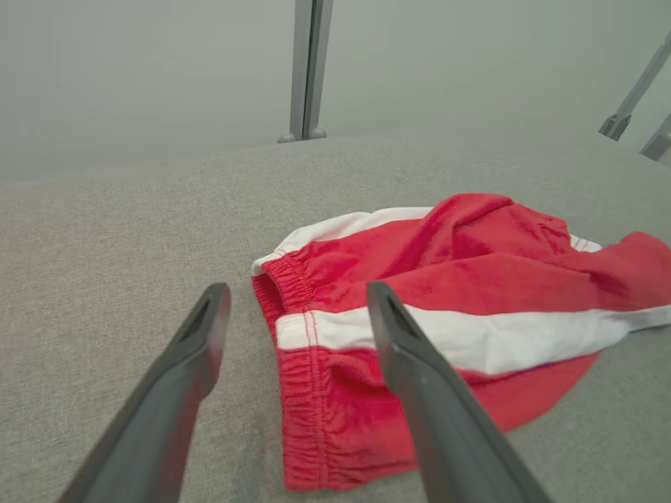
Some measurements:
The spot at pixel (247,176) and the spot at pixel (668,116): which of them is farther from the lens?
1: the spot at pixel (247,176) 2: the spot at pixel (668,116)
2
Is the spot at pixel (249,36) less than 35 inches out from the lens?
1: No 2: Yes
2
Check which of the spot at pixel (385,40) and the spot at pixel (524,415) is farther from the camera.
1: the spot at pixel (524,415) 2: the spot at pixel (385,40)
2
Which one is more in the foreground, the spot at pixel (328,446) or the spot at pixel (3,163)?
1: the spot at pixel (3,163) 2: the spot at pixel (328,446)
2
